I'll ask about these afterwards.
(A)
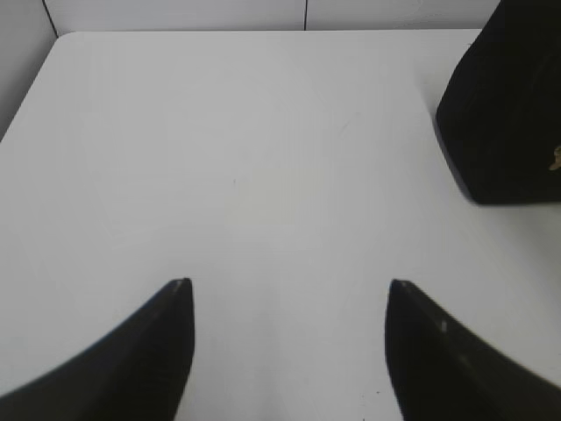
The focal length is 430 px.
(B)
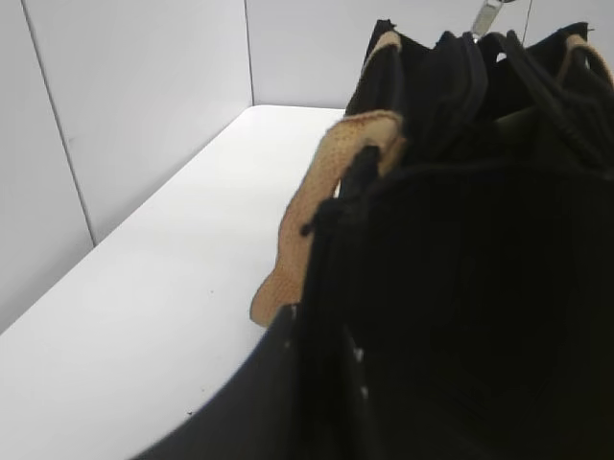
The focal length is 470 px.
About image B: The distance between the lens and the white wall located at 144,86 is 18 inches.
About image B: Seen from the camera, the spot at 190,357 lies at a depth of 11 inches.
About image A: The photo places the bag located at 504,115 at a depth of 16 inches.
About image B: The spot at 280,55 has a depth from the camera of 28 inches.
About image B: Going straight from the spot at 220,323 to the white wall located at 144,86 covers 10 inches.
